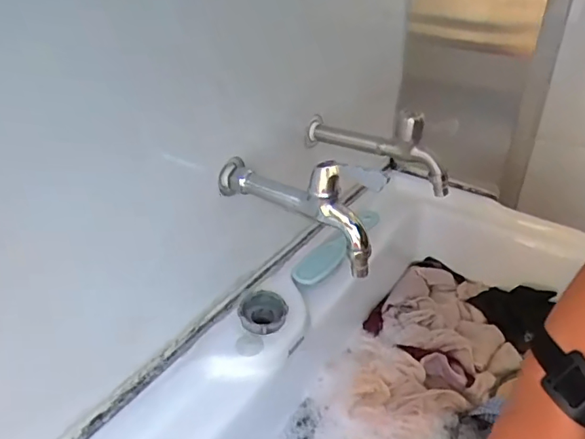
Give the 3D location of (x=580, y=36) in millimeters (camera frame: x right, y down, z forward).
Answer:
(478, -303, 834)

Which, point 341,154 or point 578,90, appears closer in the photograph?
point 341,154

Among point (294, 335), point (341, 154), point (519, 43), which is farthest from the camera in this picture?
point (519, 43)

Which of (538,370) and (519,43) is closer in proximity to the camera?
(538,370)

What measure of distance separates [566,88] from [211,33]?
0.68 m

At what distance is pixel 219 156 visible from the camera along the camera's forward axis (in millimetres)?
777

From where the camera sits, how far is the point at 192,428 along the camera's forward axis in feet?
1.62

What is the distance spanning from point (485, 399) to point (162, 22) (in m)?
0.55

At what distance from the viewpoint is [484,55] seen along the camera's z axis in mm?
1070

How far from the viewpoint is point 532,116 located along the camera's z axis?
895mm

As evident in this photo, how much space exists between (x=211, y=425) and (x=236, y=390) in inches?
1.57

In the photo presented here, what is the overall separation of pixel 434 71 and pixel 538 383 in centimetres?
78.4

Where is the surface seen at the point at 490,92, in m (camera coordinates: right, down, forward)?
(0.437, -0.279, 1.117)

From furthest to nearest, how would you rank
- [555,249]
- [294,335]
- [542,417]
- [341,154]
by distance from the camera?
[555,249] → [341,154] → [294,335] → [542,417]

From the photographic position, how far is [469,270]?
2.652ft

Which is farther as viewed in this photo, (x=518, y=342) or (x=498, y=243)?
(x=498, y=243)

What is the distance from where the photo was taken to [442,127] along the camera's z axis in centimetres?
109.5

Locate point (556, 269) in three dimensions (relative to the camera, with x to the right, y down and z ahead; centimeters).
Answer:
(40.6, 7.7, 77.6)

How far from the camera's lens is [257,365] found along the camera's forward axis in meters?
0.53

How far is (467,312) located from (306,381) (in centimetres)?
27.6

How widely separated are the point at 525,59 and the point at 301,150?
0.75 metres

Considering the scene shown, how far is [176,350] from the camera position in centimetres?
52.9

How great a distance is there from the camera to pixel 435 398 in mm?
595
